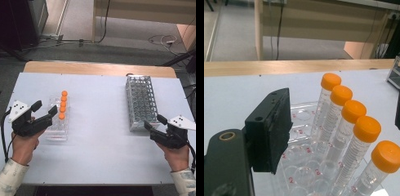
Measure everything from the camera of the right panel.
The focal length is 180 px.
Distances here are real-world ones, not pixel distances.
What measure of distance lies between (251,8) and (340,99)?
377.7 cm

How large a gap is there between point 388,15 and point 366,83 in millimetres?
1495

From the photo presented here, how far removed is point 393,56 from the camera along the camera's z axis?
57.66 inches

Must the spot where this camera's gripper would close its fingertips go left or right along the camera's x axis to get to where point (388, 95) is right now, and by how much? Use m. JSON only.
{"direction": "right", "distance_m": 0.180}

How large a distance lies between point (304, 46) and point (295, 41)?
5.97 inches

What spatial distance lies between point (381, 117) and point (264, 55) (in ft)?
4.95

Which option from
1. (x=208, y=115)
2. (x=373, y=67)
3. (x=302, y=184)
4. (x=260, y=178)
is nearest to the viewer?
(x=302, y=184)

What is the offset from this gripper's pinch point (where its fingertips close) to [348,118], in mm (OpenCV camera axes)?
(16, 15, 41)

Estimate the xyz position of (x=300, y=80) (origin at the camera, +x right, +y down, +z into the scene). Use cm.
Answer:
(-0.1, -3.9, 40.0)

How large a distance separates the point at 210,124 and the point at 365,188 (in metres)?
0.23

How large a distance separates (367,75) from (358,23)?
1.32m

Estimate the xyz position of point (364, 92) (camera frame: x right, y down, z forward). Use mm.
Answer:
(143, -12, 392)

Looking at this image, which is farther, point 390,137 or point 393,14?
point 393,14

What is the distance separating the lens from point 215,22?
259.0 centimetres

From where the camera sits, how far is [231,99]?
0.33m

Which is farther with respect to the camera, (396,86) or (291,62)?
(291,62)

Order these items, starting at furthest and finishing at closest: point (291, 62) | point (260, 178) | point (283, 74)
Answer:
1. point (291, 62)
2. point (283, 74)
3. point (260, 178)

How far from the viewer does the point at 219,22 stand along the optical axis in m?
2.61

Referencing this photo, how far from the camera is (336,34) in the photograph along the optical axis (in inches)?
63.51

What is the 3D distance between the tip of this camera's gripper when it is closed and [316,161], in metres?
0.08

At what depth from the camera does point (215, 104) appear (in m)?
0.31

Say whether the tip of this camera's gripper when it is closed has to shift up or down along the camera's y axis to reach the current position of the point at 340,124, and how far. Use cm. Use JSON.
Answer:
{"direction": "down", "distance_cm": 2.3}

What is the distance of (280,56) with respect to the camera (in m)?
1.98

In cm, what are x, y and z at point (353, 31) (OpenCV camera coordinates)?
(48.6, -62.4, 161.0)

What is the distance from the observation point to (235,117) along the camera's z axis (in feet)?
0.96

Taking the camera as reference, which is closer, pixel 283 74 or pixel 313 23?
pixel 283 74

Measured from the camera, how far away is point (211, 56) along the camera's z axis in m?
1.82
